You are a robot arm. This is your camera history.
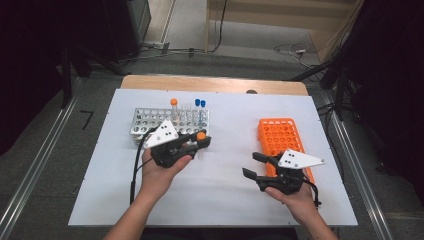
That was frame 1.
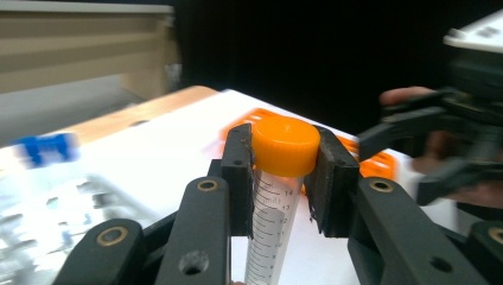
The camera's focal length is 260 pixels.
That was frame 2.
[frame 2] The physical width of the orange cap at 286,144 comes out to 0.9 inches.
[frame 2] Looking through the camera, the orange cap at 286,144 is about 3.5 inches away.
